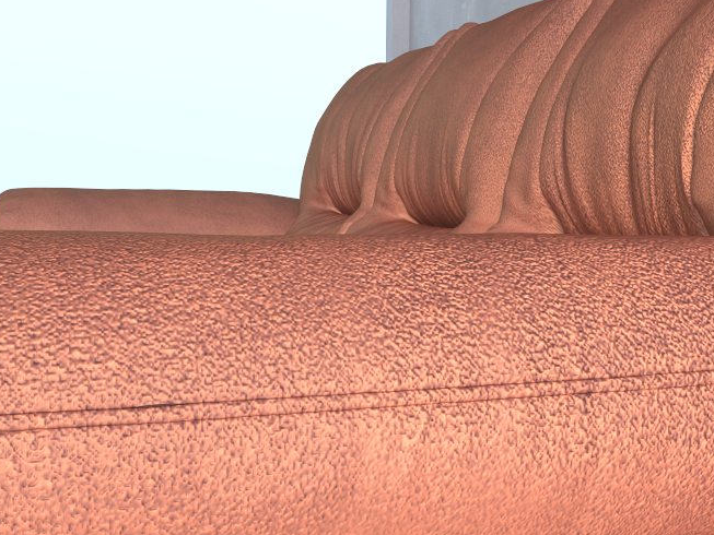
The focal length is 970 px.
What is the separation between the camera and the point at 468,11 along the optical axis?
405 centimetres

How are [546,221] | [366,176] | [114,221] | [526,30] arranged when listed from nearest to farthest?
1. [546,221]
2. [526,30]
3. [366,176]
4. [114,221]

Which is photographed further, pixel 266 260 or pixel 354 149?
pixel 354 149

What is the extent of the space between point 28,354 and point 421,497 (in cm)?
15

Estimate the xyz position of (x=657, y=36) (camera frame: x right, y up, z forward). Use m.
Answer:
(0.30, 0.23, 0.98)

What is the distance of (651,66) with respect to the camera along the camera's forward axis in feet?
3.14

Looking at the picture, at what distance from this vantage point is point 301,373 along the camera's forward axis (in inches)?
14.0

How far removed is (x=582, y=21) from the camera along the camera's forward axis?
47.2 inches

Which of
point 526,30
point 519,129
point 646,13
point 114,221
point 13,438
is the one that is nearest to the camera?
point 13,438

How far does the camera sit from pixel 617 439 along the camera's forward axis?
0.39 m

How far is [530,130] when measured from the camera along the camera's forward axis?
46.3 inches

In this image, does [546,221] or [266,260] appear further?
[546,221]

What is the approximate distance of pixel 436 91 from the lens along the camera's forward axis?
154 centimetres

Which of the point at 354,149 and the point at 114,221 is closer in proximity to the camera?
the point at 354,149

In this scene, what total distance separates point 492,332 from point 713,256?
0.44 feet

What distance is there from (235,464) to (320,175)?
1.86m

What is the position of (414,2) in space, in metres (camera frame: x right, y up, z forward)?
(0.28, 1.28, 4.70)

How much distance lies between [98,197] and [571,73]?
4.69ft

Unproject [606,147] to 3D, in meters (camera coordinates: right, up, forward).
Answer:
(0.26, 0.13, 1.01)

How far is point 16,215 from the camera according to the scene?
217 centimetres

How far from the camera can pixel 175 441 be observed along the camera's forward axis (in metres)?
0.34

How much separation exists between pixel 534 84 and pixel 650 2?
0.85 ft

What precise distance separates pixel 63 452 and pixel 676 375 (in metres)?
0.24
